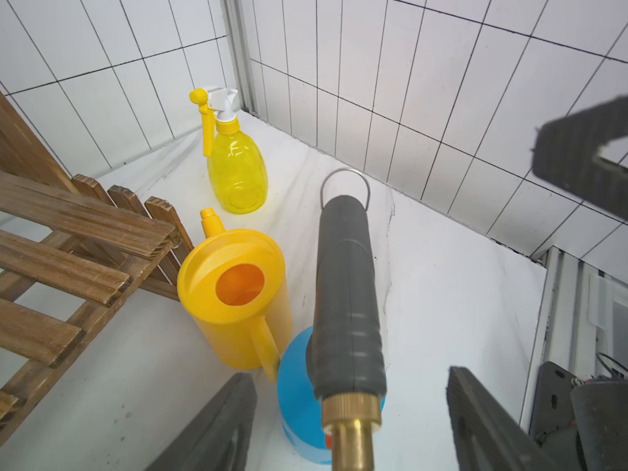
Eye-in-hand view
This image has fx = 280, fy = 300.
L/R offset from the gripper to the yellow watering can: left: 10 cm
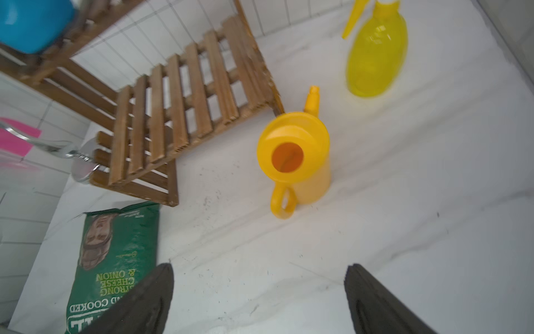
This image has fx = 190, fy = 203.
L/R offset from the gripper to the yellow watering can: right: 4 cm
